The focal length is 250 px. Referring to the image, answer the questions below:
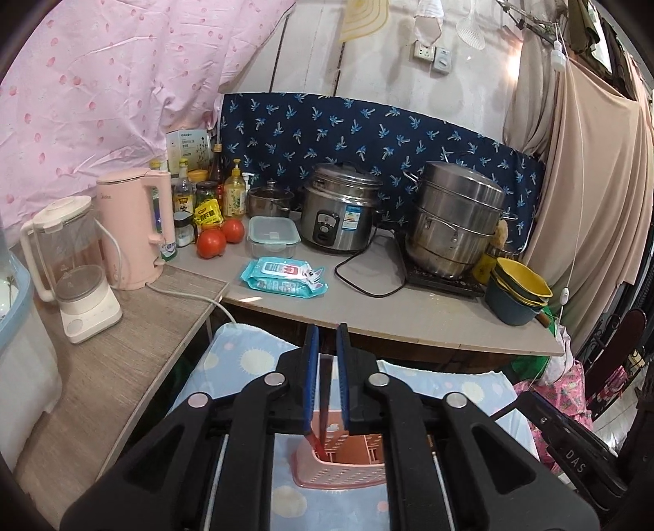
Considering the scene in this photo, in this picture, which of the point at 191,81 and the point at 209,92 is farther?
the point at 209,92

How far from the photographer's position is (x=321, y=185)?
722 mm

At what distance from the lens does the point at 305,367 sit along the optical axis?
0.282 ft

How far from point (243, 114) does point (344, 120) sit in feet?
1.390

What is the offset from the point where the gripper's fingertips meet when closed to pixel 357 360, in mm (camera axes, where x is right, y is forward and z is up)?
(12, -41, -1)

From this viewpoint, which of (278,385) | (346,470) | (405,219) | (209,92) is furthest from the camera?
(405,219)

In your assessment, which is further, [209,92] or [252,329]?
[209,92]

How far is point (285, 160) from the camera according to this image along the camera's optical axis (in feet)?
3.188

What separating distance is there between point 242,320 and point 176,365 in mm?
213

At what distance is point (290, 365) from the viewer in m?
0.090

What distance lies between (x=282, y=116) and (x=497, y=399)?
114.6 centimetres

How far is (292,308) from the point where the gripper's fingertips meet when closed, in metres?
0.424

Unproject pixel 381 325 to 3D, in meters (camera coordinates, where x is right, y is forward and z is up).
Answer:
(0.120, 0.546, -0.135)

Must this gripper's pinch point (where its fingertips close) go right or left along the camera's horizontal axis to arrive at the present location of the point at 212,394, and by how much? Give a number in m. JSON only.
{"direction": "left", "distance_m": 0.181}

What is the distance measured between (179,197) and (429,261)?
2.635 feet

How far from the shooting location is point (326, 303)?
1.915ft

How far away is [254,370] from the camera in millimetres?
395

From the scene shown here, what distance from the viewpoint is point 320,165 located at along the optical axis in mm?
744

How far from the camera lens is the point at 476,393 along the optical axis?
42.0cm

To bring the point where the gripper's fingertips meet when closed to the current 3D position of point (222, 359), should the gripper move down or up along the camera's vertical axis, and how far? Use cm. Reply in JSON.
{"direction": "down", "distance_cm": 13.3}

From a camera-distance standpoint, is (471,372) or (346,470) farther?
(471,372)

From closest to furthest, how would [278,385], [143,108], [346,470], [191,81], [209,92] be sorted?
[278,385] < [346,470] < [143,108] < [191,81] < [209,92]

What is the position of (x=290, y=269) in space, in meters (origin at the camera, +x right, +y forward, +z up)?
(-0.088, 0.598, -0.011)

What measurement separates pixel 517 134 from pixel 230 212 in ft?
4.210

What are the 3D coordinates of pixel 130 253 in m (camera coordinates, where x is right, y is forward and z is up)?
(-0.401, 0.396, 0.024)

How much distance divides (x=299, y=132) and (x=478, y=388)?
1.022 m

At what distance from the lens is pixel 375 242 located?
0.966m
